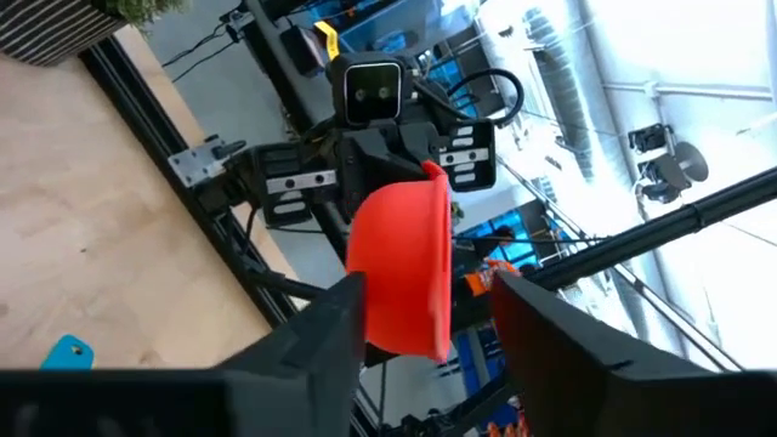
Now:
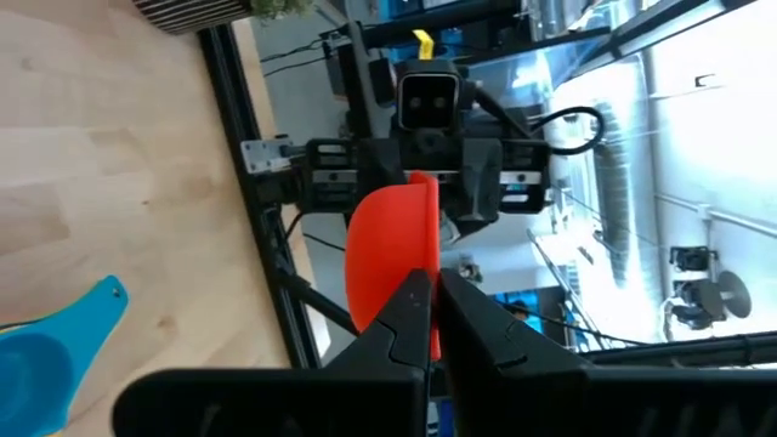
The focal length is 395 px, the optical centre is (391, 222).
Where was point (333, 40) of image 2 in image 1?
[235, 21]
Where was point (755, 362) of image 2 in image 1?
[708, 224]
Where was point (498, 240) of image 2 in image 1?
hidden
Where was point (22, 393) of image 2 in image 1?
out of view
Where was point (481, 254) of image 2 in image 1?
hidden
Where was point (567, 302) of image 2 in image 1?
[548, 212]
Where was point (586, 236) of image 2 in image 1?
[549, 144]
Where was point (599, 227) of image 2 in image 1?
[558, 133]
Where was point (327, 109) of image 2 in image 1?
[261, 91]
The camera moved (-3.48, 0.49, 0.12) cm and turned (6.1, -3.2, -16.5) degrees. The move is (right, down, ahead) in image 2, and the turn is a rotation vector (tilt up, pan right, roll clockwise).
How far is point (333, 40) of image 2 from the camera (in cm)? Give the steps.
In image 1: (235, 21)
Lens distortion: small
Without the rotation = (235, 21) rotated by (-6.1, 3.2, 16.5) degrees = (320, 44)
Shift in x = 320 - 333 = -13 px
Pixels from centre = 320 - 391 = -71 px
Depth = (focal length · move right - pixels from centre · move ahead) / shift = (395 · (-3.48) - (-71) · 0.12) / (-13) = (-1374.6 - (-8.52)) / (-13) = -1366.08 / (-13) = 105.1 cm
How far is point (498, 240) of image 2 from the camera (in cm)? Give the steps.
In image 1: hidden, so can't triangulate
Estimated depth ≈ 515.3 cm
